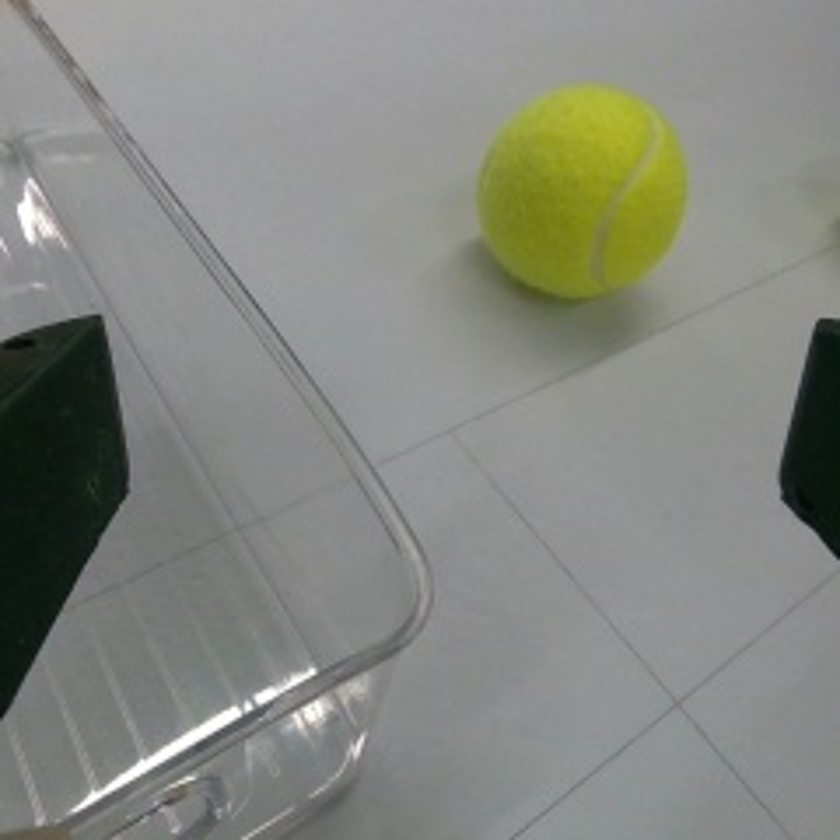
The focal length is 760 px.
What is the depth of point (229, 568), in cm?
18.0
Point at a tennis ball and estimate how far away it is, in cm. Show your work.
Position in the image: (582, 162)
Edge pixels: (581, 85), (581, 295)
Size in pixels = 295 − 85 = 210 px
Actual size ≈ 6.2 cm
Depth = focal length × actual size / size in pixels = 760 × 6.2 / 210 = 22.4 cm
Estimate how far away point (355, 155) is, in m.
0.299
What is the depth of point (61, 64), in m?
0.173
